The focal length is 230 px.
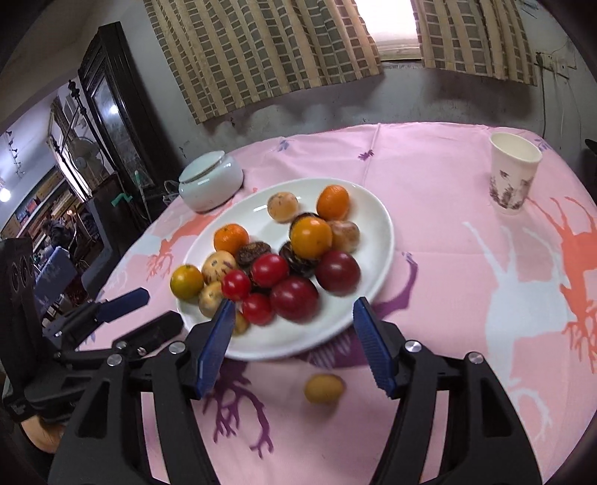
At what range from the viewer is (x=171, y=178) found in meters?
1.288

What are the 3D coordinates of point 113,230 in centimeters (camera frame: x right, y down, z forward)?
(-150.7, -10.7, 146.3)

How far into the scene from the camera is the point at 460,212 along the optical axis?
0.718 ft

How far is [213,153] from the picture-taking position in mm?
415

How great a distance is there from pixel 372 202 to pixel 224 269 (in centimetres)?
17.8

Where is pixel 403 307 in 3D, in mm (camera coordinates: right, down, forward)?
(94, 56, 179)

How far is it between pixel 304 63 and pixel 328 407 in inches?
32.93

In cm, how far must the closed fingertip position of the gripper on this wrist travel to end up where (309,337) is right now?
4.9

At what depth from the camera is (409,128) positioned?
1.264 ft

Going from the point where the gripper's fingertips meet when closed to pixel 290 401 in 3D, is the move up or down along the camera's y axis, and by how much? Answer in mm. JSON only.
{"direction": "down", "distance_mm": 92}

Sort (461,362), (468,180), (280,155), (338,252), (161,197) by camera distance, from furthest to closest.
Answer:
(161,197) > (280,155) > (468,180) > (338,252) > (461,362)

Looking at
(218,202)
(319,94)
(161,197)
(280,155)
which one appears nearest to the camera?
(218,202)

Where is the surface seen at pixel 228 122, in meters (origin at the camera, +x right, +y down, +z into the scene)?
(-0.349, -0.629, 1.039)

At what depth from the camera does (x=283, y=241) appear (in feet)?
0.939

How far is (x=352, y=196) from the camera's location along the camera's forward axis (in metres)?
0.268

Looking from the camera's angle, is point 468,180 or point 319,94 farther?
point 319,94

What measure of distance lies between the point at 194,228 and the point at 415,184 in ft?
1.248

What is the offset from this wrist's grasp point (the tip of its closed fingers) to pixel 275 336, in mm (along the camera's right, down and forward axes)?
(-19, 47, 66)

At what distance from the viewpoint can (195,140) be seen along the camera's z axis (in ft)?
3.908

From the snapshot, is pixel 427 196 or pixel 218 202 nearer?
pixel 427 196

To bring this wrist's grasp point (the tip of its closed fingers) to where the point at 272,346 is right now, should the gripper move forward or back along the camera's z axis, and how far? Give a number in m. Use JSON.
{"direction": "forward", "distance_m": 0.051}

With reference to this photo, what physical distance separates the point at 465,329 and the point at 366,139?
1.239ft

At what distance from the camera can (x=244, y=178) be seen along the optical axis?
1.508 ft

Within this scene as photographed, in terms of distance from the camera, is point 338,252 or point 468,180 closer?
point 338,252

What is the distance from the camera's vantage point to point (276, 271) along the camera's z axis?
0.634ft

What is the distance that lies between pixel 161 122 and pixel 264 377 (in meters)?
1.555

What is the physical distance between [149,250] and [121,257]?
1576 millimetres
